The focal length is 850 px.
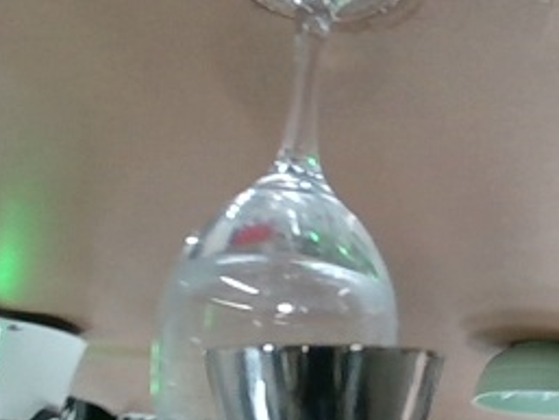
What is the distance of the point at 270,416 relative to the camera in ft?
0.426

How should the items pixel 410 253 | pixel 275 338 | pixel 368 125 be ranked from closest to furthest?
pixel 275 338 < pixel 368 125 < pixel 410 253

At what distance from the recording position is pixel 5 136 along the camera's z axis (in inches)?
19.73

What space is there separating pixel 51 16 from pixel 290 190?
0.167 metres

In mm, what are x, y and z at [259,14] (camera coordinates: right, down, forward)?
(-7, -79, 362)

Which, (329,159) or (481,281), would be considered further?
(481,281)

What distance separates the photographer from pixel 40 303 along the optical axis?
86.0 cm

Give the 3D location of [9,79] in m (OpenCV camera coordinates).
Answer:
(-0.130, -0.062, 0.441)

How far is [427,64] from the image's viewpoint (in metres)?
0.378

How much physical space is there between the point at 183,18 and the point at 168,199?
20.7 centimetres

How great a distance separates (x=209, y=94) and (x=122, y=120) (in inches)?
2.42

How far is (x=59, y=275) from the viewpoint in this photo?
75.9 centimetres

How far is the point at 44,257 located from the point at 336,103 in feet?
1.235

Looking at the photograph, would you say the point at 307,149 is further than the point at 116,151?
No

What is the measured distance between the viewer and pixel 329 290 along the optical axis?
0.254 m

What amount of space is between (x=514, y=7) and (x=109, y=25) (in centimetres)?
17.1

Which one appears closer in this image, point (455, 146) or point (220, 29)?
point (220, 29)

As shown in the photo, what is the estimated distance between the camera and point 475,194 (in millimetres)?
498

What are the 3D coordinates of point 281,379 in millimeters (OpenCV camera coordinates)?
(0, 26, 128)

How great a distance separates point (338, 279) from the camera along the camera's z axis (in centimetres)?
25.5

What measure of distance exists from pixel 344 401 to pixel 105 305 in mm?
739

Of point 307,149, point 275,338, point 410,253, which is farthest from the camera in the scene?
point 410,253

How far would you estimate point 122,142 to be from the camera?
49.1cm
